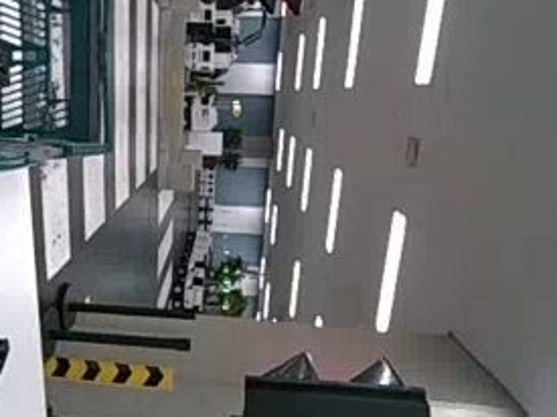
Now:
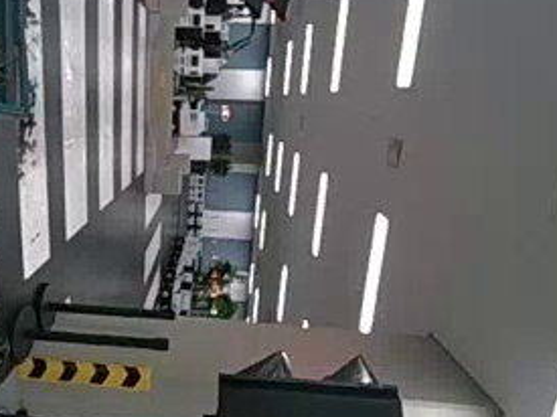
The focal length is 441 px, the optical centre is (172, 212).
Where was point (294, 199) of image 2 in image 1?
[307, 195]
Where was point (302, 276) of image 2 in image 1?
[315, 272]
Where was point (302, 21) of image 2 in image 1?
[315, 15]
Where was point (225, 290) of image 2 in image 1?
[237, 285]
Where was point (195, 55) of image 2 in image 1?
[206, 51]
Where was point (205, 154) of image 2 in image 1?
[216, 149]
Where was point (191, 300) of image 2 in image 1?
[203, 296]
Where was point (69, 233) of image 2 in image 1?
[88, 232]
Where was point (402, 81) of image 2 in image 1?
[420, 78]
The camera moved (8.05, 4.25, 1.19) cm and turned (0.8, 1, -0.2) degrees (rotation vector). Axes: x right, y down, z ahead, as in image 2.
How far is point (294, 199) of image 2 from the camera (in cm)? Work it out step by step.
Match in image 1: (307, 195)
Lens distortion: small
With the camera's turn undone = (307, 195) rotated by (-0.8, -1, 0.2) degrees = (299, 202)
Parallax in x = 299 − 294 = 5 px, too small to triangulate
Estimated depth ≈ 825.0 cm
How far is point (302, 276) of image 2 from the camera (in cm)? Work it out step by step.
Match in image 1: (315, 272)
Lens distortion: small
With the camera's turn undone = (315, 272) rotated by (-0.8, -1, 0.2) degrees = (307, 278)
Parallax in x = 307 − 302 = 5 px, too small to triangulate
Estimated depth ≈ 729.7 cm
